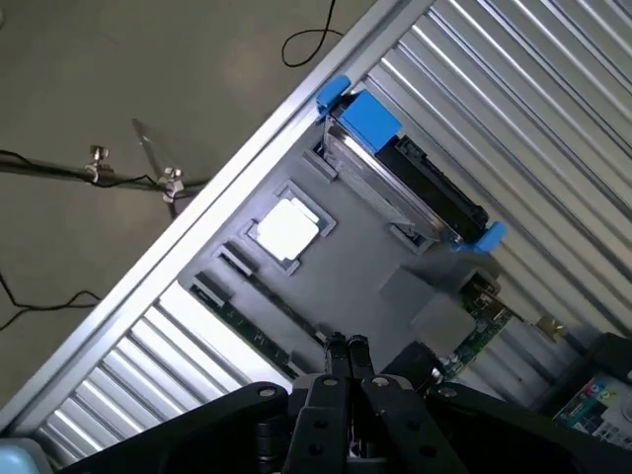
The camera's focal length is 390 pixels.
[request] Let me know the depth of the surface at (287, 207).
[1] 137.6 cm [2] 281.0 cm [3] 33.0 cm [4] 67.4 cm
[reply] [3]
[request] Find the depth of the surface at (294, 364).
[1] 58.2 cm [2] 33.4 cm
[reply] [2]
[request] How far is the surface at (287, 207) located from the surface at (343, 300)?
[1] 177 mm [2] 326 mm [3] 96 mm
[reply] [3]
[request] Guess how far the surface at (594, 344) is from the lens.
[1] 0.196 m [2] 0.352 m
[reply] [2]
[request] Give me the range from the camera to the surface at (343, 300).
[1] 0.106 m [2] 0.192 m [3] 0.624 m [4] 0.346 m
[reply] [4]
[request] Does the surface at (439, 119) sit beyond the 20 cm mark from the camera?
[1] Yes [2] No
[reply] [1]
